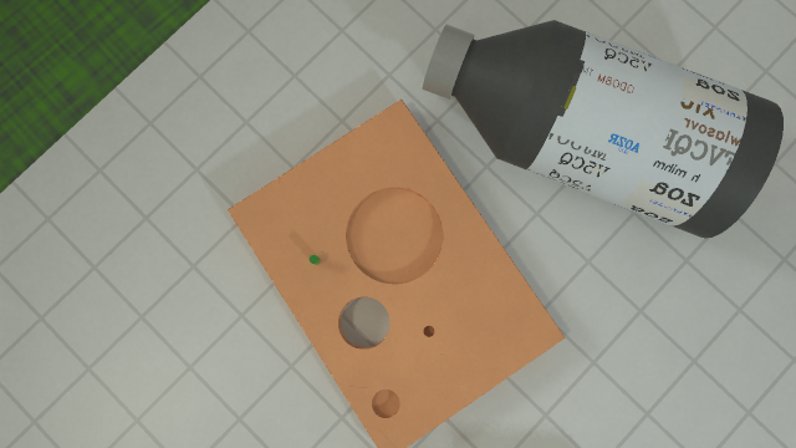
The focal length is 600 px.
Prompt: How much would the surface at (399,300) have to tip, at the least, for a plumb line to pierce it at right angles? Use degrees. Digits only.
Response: 0

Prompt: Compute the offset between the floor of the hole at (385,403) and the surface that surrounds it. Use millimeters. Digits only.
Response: 4

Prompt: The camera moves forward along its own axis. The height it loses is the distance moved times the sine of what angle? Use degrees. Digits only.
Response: 82

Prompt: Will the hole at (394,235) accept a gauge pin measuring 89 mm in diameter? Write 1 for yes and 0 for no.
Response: 0

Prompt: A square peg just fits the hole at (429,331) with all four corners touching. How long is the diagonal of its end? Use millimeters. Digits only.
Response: 5

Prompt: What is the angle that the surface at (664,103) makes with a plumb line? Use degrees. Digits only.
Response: 86

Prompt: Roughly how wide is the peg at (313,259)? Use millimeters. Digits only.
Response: 4

